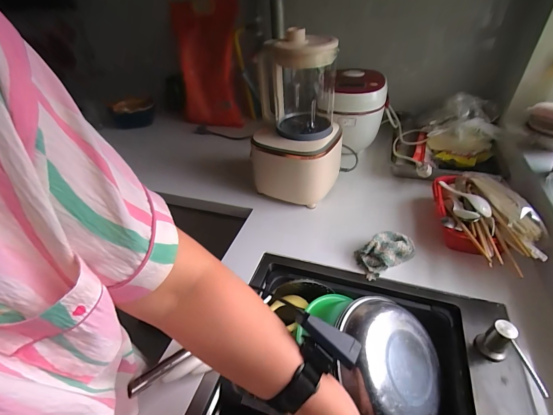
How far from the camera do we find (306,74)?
40.18 inches

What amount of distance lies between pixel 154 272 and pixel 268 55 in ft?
1.810

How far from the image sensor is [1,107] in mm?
153

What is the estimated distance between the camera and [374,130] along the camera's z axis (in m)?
0.869

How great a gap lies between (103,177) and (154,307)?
140mm

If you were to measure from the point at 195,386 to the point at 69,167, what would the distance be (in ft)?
1.230

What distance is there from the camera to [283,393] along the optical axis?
28.6 centimetres

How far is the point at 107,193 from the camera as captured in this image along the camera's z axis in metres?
0.211

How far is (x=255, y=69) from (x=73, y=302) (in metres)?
1.052

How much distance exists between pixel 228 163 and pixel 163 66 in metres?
0.746

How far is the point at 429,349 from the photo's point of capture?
1.560 feet

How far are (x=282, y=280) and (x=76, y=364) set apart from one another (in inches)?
16.32

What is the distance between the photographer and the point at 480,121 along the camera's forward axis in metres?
0.790

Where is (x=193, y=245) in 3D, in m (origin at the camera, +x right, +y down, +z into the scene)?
(-0.088, 0.040, 0.307)

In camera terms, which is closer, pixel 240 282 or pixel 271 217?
pixel 240 282

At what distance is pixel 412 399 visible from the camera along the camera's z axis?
409mm

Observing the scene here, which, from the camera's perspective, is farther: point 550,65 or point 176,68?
point 176,68

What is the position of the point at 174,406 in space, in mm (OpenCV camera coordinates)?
(-146, 285, 417)

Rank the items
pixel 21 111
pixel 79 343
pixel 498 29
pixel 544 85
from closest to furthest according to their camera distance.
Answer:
pixel 21 111 < pixel 79 343 < pixel 544 85 < pixel 498 29

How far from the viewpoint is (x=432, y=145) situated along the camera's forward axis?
89.5cm

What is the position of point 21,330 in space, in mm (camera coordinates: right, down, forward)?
(-163, 79, 186)

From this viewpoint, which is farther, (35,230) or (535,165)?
(535,165)

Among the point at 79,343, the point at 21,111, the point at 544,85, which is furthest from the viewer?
the point at 544,85
